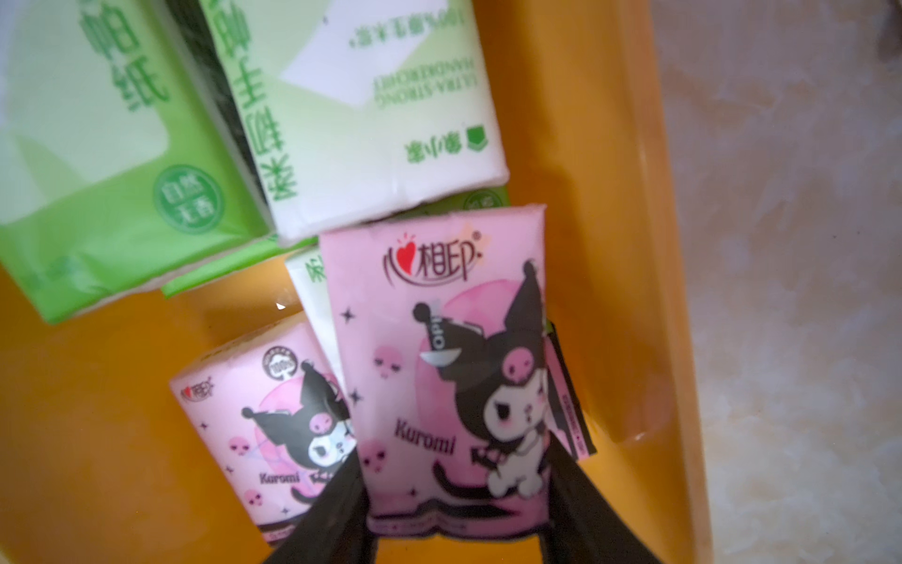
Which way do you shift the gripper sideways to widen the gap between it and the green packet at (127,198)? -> Right.
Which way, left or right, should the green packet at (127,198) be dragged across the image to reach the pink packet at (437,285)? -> Right.
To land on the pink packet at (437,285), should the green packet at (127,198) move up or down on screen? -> Down.
